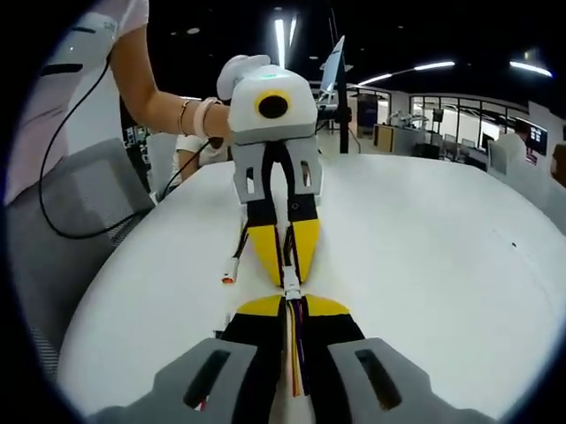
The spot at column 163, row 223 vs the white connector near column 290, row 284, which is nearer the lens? The white connector near column 290, row 284.
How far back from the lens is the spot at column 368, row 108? 504.3cm.
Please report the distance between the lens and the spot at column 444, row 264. 13.5cm.
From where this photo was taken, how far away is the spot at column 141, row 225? 23.5cm.
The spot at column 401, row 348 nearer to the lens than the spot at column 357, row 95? Yes.
